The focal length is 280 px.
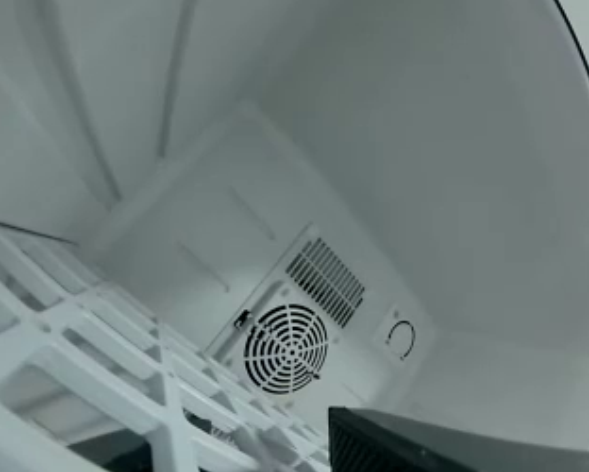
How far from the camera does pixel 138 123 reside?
10.5 centimetres

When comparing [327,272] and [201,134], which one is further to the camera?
[327,272]

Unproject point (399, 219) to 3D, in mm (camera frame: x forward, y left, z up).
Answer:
(241, -90, 15)

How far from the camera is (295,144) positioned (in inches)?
9.69

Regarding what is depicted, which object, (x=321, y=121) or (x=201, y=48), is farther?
(x=321, y=121)

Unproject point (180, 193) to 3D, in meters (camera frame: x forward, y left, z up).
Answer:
(0.205, 0.086, 0.033)

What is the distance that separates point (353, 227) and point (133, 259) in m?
0.198

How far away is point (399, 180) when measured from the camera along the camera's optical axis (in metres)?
0.208

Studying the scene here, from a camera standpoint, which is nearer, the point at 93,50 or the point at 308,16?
the point at 93,50

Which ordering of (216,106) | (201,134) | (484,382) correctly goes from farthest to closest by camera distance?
(484,382) → (201,134) → (216,106)

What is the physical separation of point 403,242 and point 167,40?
0.791 ft

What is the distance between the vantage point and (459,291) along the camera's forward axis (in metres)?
0.256

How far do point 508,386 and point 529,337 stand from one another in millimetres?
53

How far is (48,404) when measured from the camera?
140mm

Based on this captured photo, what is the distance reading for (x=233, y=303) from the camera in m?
0.217

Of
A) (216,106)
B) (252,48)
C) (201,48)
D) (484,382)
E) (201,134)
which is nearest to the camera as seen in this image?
(201,48)

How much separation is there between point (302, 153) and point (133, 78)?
0.184m

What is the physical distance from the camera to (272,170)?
240 mm

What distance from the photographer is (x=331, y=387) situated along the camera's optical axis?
0.833ft

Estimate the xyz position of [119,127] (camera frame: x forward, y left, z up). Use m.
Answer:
(0.093, 0.064, 0.042)

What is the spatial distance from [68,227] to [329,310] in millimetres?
216

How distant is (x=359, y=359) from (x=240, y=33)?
28.4 cm

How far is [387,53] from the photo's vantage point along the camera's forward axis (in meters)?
0.141
